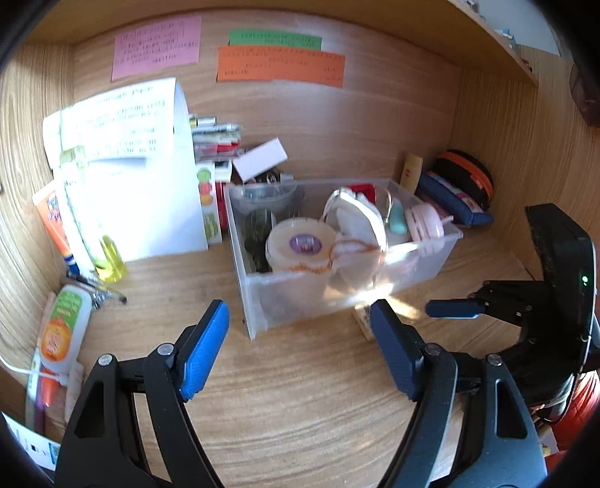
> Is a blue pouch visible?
yes
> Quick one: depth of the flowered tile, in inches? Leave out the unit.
not found
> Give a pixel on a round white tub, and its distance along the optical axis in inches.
x=300, y=244, 8.0 in
